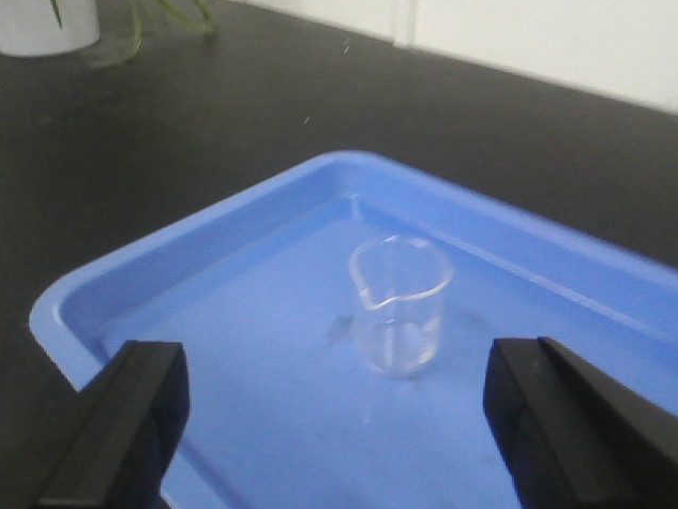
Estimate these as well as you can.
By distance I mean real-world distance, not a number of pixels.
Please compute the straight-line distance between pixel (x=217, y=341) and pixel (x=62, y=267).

approx 133 mm

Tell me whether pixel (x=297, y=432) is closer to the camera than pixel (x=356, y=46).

yes

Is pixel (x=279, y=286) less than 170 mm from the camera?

no

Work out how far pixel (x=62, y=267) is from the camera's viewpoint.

Around 352 mm.

